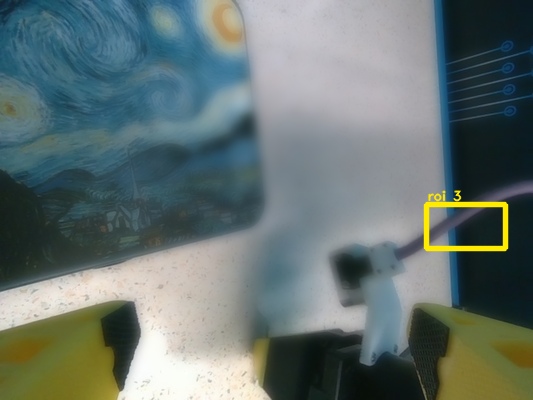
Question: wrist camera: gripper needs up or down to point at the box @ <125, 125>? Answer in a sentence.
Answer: That's a move up.

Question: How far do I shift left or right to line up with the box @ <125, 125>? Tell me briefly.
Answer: Just about 0.062 m to the left.

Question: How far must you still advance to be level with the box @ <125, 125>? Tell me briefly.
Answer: 0.066 m or so.

